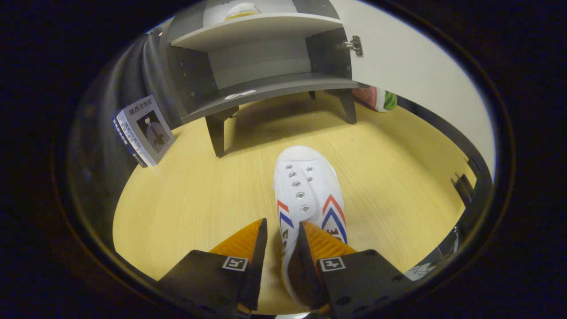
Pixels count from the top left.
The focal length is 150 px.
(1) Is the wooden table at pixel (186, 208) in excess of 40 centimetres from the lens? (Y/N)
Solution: N
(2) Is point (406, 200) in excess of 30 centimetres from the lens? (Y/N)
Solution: N
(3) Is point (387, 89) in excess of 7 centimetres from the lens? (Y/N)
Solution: Y
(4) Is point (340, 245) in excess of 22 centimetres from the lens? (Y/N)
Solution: N
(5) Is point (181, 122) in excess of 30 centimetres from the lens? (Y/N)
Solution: Y
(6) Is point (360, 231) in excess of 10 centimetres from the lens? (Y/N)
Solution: Y
